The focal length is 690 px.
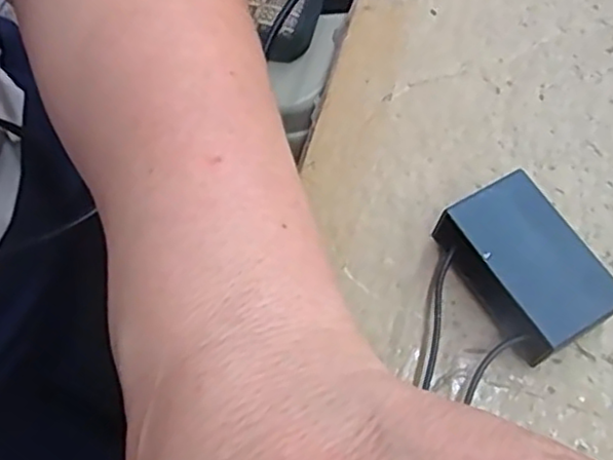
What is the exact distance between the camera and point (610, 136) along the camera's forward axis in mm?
221

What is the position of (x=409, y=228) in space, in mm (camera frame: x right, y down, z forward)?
(32, 0, 212)

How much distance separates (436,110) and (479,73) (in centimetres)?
2.2

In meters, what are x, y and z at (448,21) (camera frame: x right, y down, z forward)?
(0.050, -0.074, 0.243)

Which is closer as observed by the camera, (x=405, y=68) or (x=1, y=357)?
(x=405, y=68)

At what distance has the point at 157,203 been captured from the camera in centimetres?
15.5

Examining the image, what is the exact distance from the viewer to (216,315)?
5.42 inches

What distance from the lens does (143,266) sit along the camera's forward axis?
14.8 centimetres

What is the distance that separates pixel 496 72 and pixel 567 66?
0.082 ft

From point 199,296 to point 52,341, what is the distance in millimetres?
269

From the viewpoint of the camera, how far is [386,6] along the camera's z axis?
0.813ft

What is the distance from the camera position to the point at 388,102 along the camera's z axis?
230 mm

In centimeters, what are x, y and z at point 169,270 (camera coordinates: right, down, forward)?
(-2.8, 0.8, 14.4)

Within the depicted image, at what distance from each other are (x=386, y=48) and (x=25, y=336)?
25.4 cm

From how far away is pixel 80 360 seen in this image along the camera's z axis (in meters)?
0.382

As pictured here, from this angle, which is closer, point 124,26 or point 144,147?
point 144,147

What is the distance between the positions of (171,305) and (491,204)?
0.097 metres

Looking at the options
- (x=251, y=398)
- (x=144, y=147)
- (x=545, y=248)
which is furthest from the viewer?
(x=545, y=248)

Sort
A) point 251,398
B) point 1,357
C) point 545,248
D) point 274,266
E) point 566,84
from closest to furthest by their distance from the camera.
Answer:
point 251,398 < point 274,266 < point 545,248 < point 566,84 < point 1,357

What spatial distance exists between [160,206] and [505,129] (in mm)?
123

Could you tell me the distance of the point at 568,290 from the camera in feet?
0.600

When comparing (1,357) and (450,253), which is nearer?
(450,253)

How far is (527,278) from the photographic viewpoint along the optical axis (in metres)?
0.183
